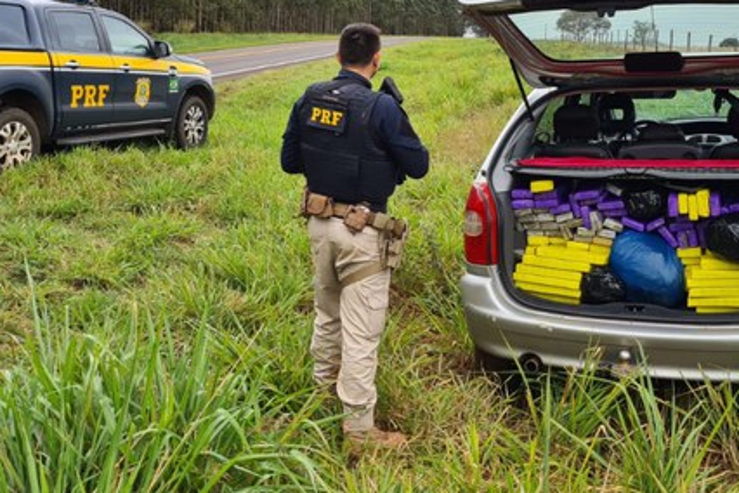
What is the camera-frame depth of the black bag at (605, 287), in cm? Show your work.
Opposite edges: (580, 288), (624, 289)
Real size across the line of sight ≈ 18.1 cm
Size in pixels = √((624 - 580)² + (289 - 288)²) = 44 px
Focal length ≈ 770 px
Distance from the camera = focal length × real size / size in pixels = 770 × 18.1 / 44 = 316.8 cm
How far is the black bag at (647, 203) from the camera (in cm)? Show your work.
Opposite edges: (624, 205), (666, 205)
Real size across the line of sight ≈ 17.8 cm
Size in pixels = 666 - 624 = 42 px
Distance from the camera = focal length × real size / size in pixels = 770 × 17.8 / 42 = 326.3 cm
